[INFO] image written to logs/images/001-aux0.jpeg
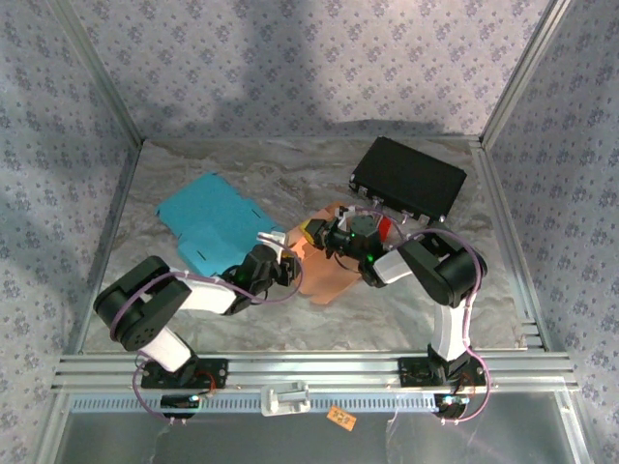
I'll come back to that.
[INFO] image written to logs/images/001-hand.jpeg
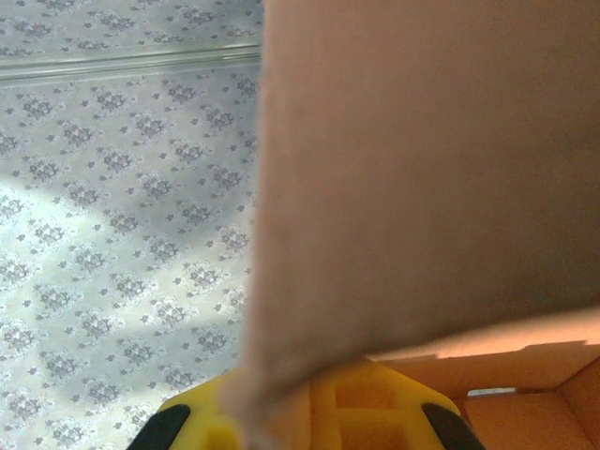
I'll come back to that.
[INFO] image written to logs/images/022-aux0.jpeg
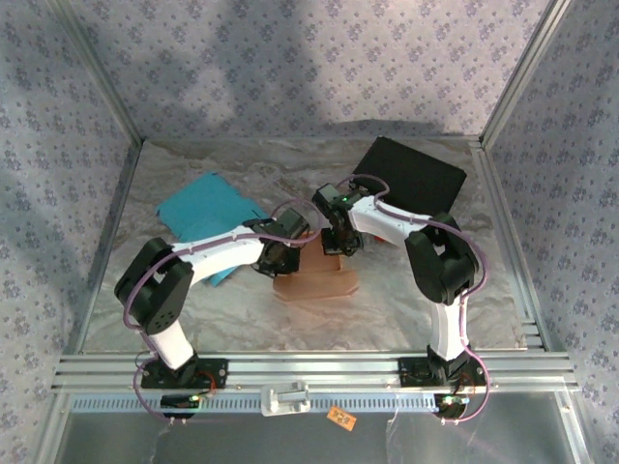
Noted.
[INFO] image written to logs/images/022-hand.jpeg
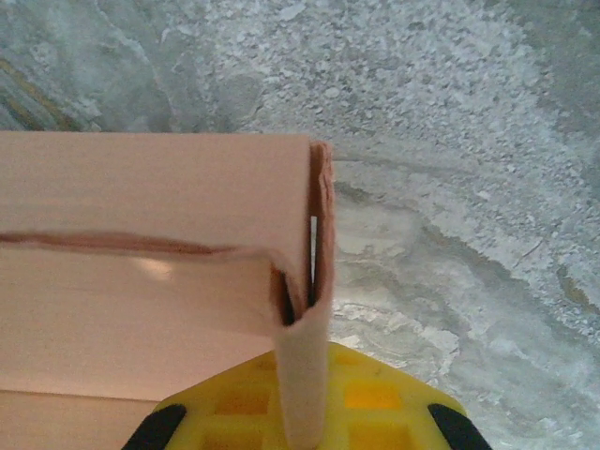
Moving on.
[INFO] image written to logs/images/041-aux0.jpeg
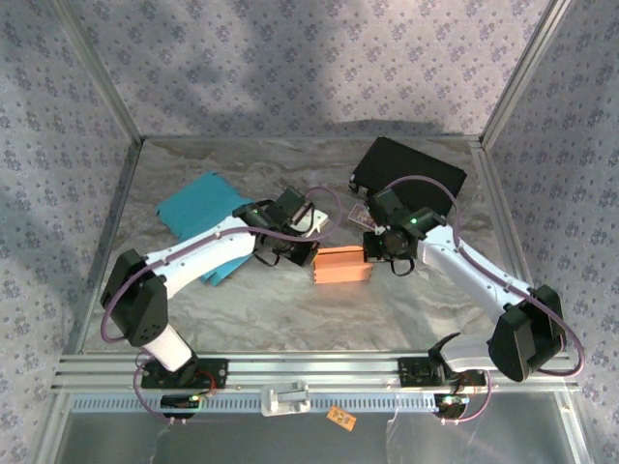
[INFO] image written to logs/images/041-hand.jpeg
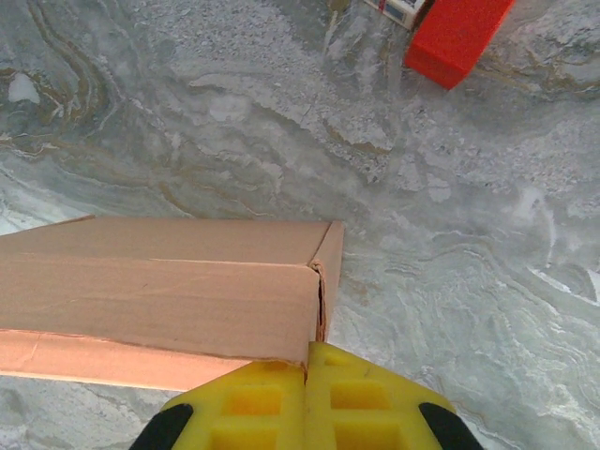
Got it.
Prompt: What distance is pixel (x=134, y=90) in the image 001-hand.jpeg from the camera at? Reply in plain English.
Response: 681 mm, roughly.

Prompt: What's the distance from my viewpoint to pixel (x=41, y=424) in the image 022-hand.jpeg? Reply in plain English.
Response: Approximately 125 mm.

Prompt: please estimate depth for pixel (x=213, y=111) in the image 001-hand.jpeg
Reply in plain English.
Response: Pixel (x=213, y=111) in the image 001-hand.jpeg sits about 693 mm away.

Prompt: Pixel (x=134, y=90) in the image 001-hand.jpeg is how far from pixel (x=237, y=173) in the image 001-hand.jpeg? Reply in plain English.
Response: Roughly 249 mm in a straight line.

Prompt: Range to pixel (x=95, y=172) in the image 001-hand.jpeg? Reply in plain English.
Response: Depth: 662 mm.

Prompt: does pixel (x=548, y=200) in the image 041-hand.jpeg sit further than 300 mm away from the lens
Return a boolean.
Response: False

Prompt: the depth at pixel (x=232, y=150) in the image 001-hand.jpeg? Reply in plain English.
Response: About 690 mm.

